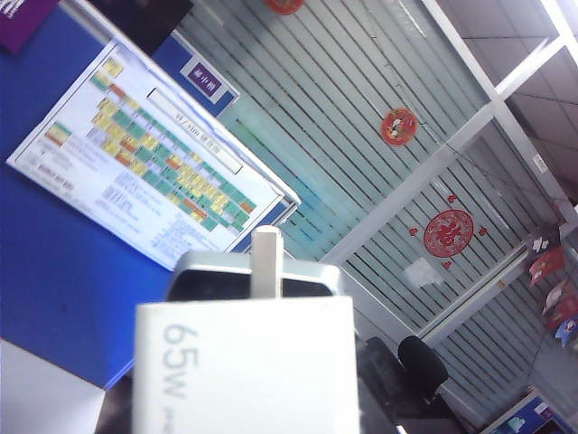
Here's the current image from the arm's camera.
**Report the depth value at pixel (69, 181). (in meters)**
approx. 0.419 meters

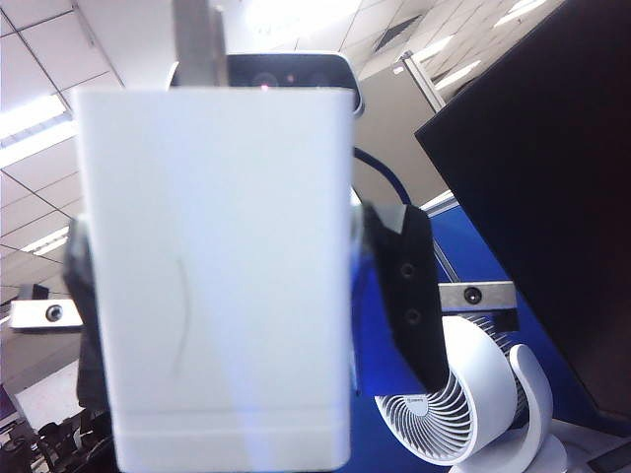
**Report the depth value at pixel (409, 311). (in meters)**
approx. 0.105 meters

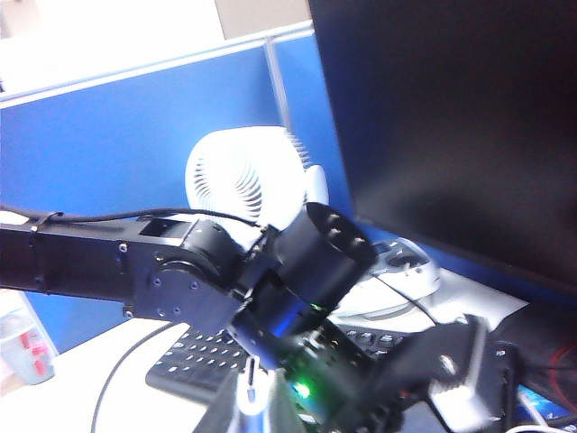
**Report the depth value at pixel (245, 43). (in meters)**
approx. 0.844 meters

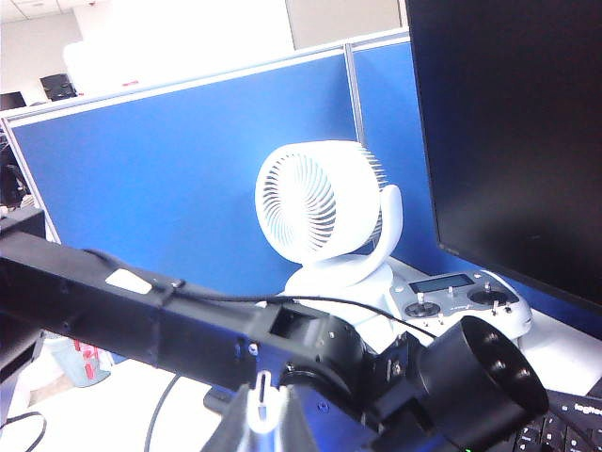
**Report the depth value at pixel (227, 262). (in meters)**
approx. 0.812 meters

